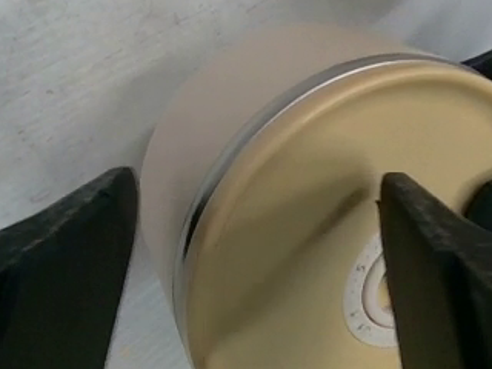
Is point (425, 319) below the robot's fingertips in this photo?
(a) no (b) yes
(b)
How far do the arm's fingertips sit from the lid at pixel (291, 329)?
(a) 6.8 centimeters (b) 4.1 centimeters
(b)
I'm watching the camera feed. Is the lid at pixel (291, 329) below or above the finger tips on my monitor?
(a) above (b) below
(b)
